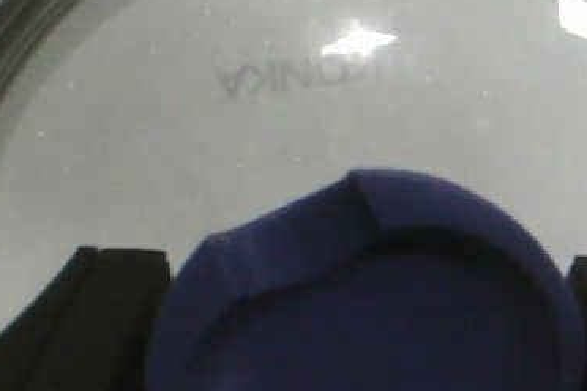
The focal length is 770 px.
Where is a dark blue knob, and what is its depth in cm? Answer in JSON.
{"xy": [368, 352], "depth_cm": 9.5}
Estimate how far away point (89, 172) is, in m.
0.159
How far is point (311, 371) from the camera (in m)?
0.094
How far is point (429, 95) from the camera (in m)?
0.161
